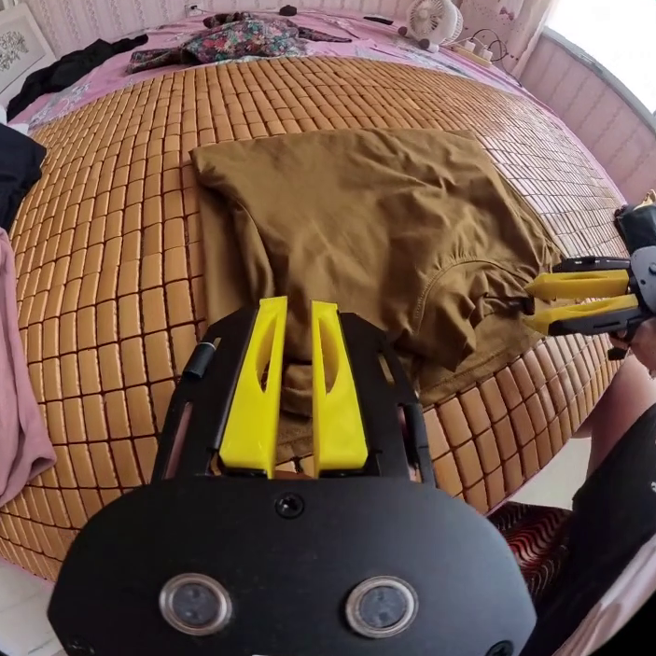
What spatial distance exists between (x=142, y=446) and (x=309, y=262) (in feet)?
0.698

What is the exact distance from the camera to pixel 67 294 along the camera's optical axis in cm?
18.7

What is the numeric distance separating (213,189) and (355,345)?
0.847 ft

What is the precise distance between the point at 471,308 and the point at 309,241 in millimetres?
165

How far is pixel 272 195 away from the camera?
0.251 meters

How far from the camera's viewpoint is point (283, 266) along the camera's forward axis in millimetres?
222

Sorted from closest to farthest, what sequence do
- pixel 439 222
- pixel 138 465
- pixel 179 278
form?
1. pixel 138 465
2. pixel 179 278
3. pixel 439 222

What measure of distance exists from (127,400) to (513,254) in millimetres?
448

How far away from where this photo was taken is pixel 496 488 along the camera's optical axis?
199 millimetres

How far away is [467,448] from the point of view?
207 millimetres

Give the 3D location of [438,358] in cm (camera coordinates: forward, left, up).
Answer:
(21.5, -9.4, -2.7)

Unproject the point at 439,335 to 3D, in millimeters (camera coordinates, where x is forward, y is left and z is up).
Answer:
(215, -96, -8)

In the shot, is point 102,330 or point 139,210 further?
point 139,210

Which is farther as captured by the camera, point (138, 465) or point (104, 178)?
point (104, 178)

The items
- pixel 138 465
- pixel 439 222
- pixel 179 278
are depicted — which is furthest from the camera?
pixel 439 222

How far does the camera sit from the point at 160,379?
0.185 metres

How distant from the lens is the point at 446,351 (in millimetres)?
212

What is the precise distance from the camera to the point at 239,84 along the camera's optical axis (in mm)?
350

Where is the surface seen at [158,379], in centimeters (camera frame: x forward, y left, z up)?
(18.5, 13.7, -4.5)

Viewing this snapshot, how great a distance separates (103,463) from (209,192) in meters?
0.292

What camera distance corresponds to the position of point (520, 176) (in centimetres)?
37.8

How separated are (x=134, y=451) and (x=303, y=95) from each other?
565 mm
